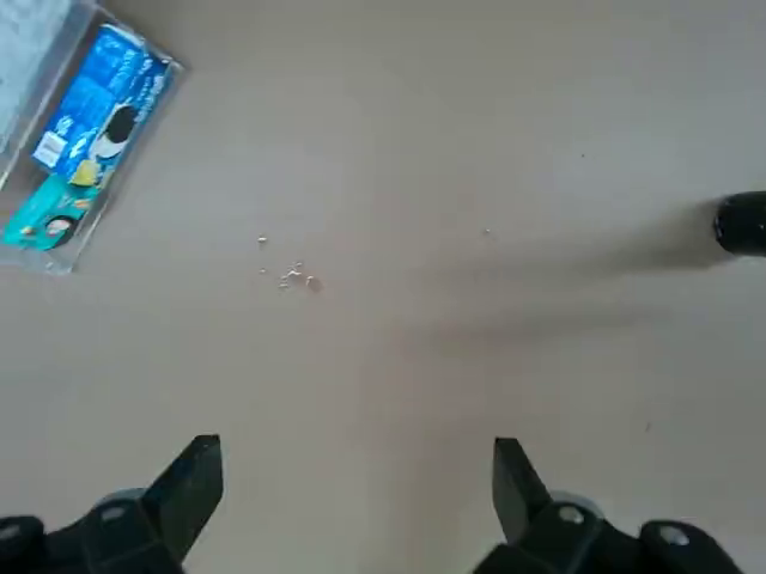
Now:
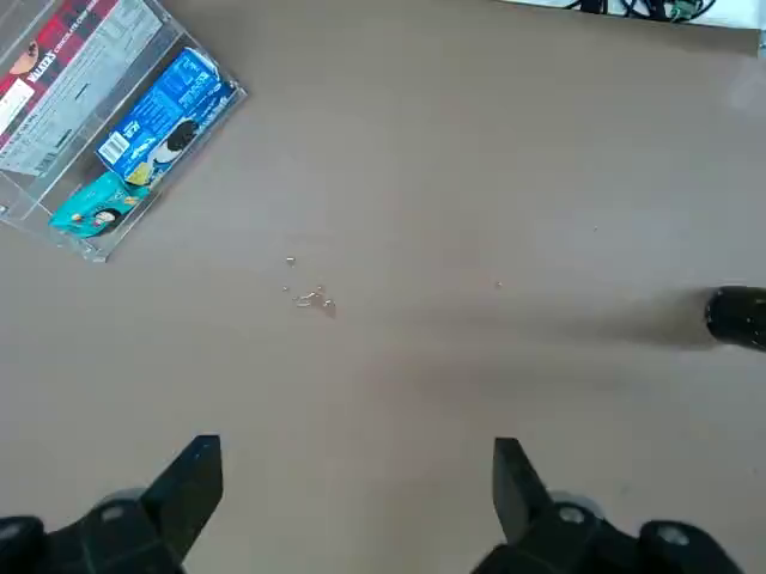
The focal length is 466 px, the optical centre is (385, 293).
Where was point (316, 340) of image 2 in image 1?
[304, 319]
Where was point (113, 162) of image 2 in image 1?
[51, 164]
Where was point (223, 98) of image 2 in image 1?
[157, 76]
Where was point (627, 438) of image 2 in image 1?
[646, 372]
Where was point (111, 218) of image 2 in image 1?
[66, 225]
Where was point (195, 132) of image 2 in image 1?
[136, 118]
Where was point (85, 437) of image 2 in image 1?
[88, 454]
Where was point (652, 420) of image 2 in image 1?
[671, 349]
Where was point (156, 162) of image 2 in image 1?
[99, 157]
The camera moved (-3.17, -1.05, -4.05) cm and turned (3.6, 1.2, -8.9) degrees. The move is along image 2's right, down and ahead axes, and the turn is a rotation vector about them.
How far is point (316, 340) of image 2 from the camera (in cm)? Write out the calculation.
Same point in image 1: (304, 319)
Lens distortion: small
Corrected for the turn = (304, 319) rotated by (-3.6, -1.2, 8.9) degrees = (288, 335)
Shift in x = 288 - 316 = -28 px
Pixels from centre = 288 - 385 = -97 px
Depth = (focal length × move right - pixels from centre × move ahead) / shift = (466 × (-3.17) - (-97) × (-4.05)) / (-28) = (-1477.22 - 392.85) / (-28) = -1870.07 / (-28) = 66.8 cm
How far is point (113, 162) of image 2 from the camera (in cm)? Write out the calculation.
Same point in image 1: (51, 164)
Lens distortion: small
Corrected for the turn = (51, 164) rotated by (-3.6, -1.2, 8.9) degrees = (64, 143)
Shift in x = 64 - 113 = -49 px
Pixels from centre = 64 - 385 = -321 px
Depth = (focal length × move right - pixels from centre × move ahead) / shift = (466 × (-3.17) - (-321) × (-4.05)) / (-49) = (-1477.22 - 1300.05) / (-49) = -2777.27 / (-49) = 56.7 cm
